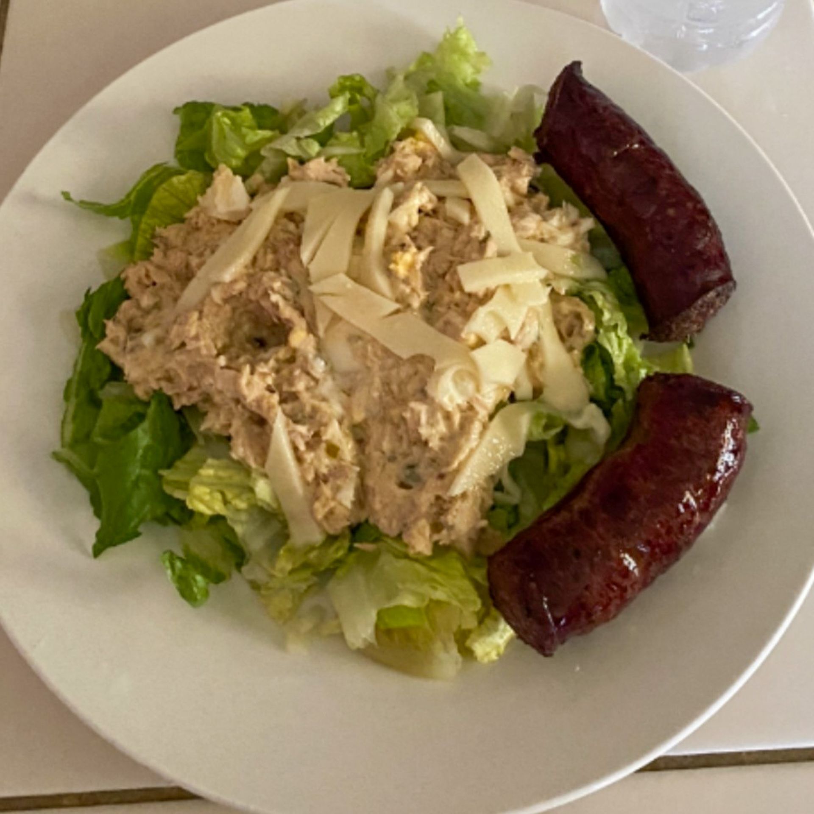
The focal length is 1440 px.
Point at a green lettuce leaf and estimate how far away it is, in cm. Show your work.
Position in the image: (117, 434)
Endpoints: (88, 292), (137, 534)
Size in the image = √((137 − 88)² + (534 − 292)²) = 247 px
Real size ≈ 7.8 cm
Depth = focal length × real size ÷ size in the image = 1440 × 7.8 ÷ 247 = 45.5 cm
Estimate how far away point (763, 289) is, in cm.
47.1
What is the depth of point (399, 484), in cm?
44.7
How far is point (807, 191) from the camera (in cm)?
53.4
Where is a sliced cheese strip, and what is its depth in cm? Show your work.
Position in the image: (514, 440)
Endpoints: (449, 489), (596, 406)
Size in the image = √((596 − 449)² + (489 − 406)²) = 169 px
Real size ≈ 5.2 cm
Depth = focal length × real size ÷ size in the image = 1440 × 5.2 ÷ 169 = 44.3 cm
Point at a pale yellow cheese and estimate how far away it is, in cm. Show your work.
Position in the image: (291, 488)
Endpoints: (277, 411), (308, 544)
Size in the image = √((308 − 277)² + (544 − 411)²) = 137 px
Real size ≈ 4.3 cm
Depth = focal length × real size ÷ size in the image = 1440 × 4.3 ÷ 137 = 45.2 cm
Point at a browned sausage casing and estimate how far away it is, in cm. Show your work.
Position in the image: (625, 513)
Endpoints: (518, 635), (735, 393)
Size in the image = √((735 − 518)² + (635 − 393)²) = 325 px
Real size ≈ 9.5 cm
Depth = focal length × real size ÷ size in the image = 1440 × 9.5 ÷ 325 = 42.1 cm
